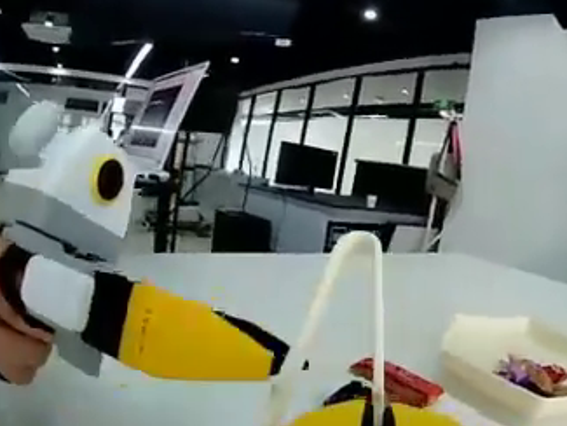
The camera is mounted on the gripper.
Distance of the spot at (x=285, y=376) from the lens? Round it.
5 inches
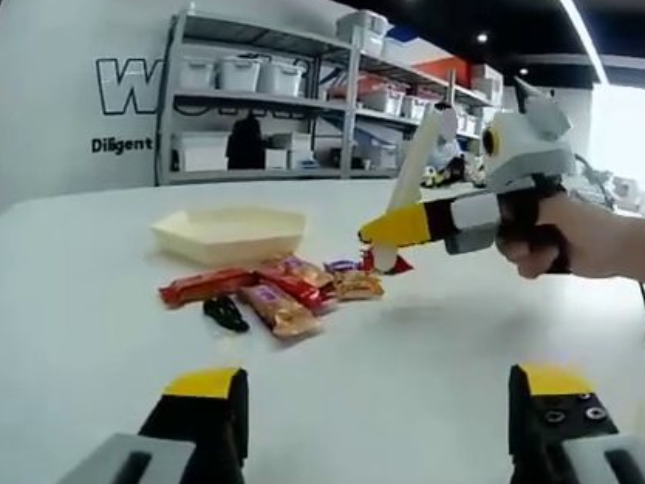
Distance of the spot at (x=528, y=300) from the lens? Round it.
11 inches
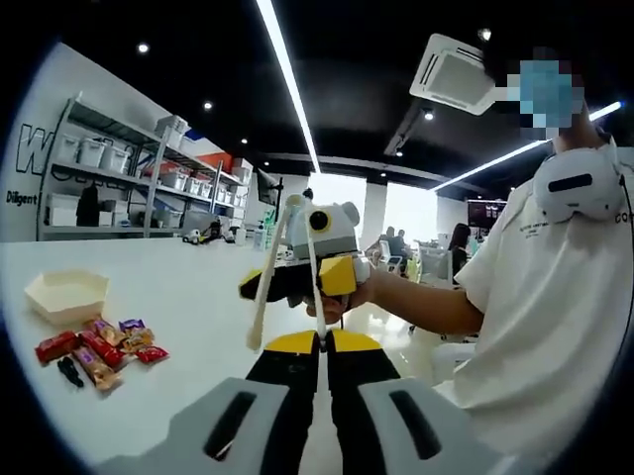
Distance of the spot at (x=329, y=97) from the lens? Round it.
105 inches
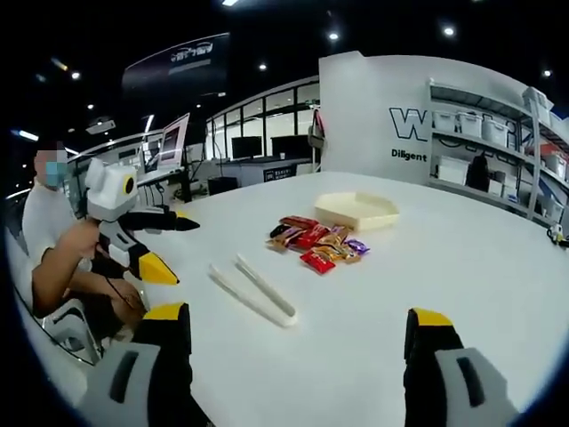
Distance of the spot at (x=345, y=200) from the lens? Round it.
20 inches
